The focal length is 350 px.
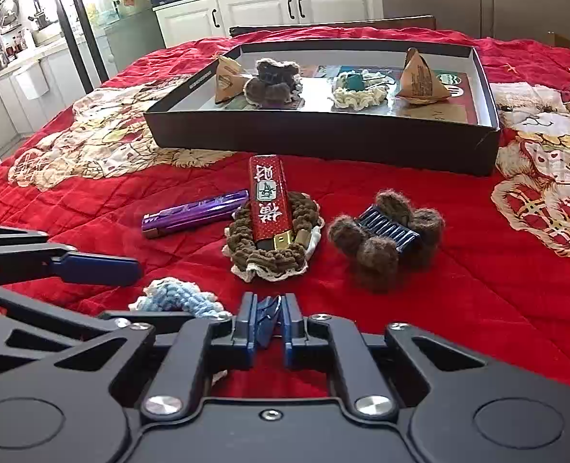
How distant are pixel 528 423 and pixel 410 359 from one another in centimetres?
3.1

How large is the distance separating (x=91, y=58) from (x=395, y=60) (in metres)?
1.883

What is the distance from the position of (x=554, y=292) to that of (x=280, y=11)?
6.130 feet

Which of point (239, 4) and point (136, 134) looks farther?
point (239, 4)

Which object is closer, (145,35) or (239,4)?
(239,4)

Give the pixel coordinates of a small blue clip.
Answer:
(267,323)

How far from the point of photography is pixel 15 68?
220.8 centimetres

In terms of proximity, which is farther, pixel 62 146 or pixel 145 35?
pixel 145 35

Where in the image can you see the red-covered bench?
(512, 296)

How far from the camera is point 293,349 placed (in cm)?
9.3

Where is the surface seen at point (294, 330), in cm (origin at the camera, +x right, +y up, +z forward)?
(0.3, -2.9, 10.1)

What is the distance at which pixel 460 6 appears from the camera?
1024 millimetres

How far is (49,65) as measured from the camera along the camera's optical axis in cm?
207.9

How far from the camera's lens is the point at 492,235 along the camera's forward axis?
0.640 feet

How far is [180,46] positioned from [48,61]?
89.85 inches

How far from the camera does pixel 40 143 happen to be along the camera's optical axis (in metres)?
0.434

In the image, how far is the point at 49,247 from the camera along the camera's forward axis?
0.561ft

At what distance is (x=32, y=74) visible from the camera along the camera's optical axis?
2.099 m

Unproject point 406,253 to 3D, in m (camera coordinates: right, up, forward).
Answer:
(0.064, -0.012, 0.183)
